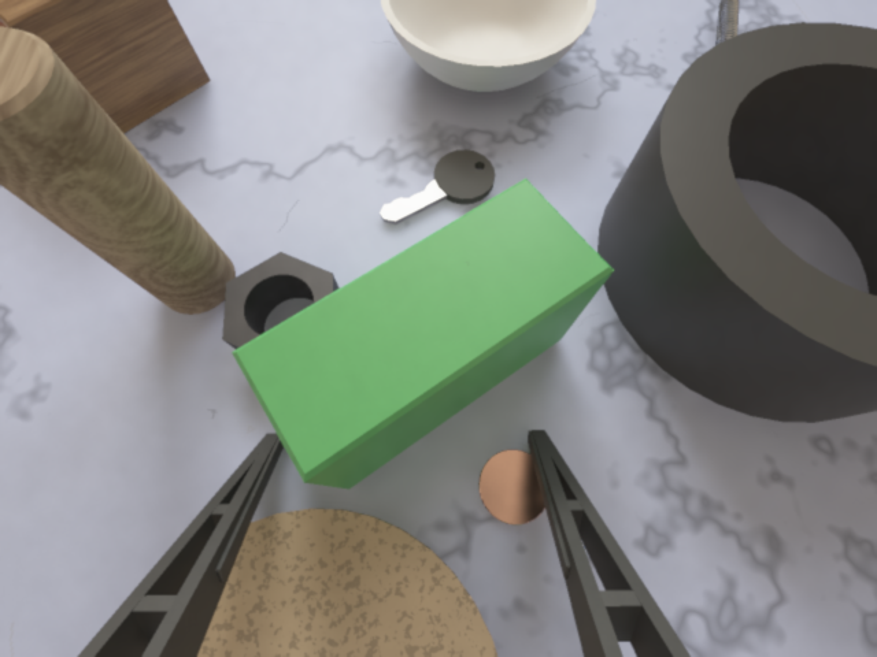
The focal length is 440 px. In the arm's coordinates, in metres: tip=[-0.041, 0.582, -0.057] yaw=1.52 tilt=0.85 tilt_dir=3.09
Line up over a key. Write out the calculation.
Key: at (447, 185)
Where the gripper would land if lowered vertically: (406, 437)
Offset right in the picture ≈ 0.013 m
Offset up in the picture ≈ 0.091 m
Picture right, in the arm's axes = (cos(yaw), sin(yaw)) = (cos(1.52), sin(1.52)) = (0.051, 0.999)
Picture up, in the arm's axes = (-sin(yaw), cos(yaw)) = (-0.999, 0.051)
Move = offset right × picture right + offset up × picture up = 0.013 × (0.051, 0.999) + 0.091 × (-0.999, 0.051) = (-0.090, 0.018) m
Goal = tip + move = (-0.041, 0.582) + (-0.090, 0.018) = (-0.131, 0.600) m
Distance to move = √((-0.090)² + 0.018²) = 0.092 m
Lined up before moving (within 0.02 m)? 0.092 ≥ 0.02, so no
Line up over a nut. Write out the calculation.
Nut: at (270, 293)
Where the gripper would land if lowered vertically: (406, 437)
Offset right in the picture ≈ -0.043 m
Offset up in the picture ≈ 0.044 m
Picture right, in the arm's axes = (cos(yaw), sin(yaw)) = (cos(1.52), sin(1.52)) = (0.051, 0.999)
Picture up, in the arm's axes = (-sin(yaw), cos(yaw)) = (-0.999, 0.051)
Move = offset right × picture right + offset up × picture up = -0.043 × (0.051, 0.999) + 0.044 × (-0.999, 0.051) = (-0.046, -0.041) m
Goal = tip + move = (-0.041, 0.582) + (-0.046, -0.041) = (-0.087, 0.541) m
Distance to move = √((-0.046)² + (-0.041)²) = 0.062 m
Lined up before moving (within 0.02 m)? 0.062 ≥ 0.02, so no
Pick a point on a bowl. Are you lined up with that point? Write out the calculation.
Bowl: at (488, 37)
Where the gripper would land if lowered vertically: (406, 437)
Offset right in the picture ≈ 0.032 m
Offset up in the picture ≈ 0.170 m
Picture right, in the arm's axes = (cos(yaw), sin(yaw)) = (cos(1.52), sin(1.52)) = (0.051, 0.999)
Picture up, in the arm's axes = (-sin(yaw), cos(yaw)) = (-0.999, 0.051)
Move = offset right × picture right + offset up × picture up = 0.032 × (0.051, 0.999) + 0.170 × (-0.999, 0.051) = (-0.168, 0.041) m
Goal = tip + move = (-0.041, 0.582) + (-0.168, 0.041) = (-0.209, 0.623) m
Distance to move = √((-0.168)² + 0.041²) = 0.173 m
Lined up (within 0.02 m)? 0.173 ≥ 0.02, so no
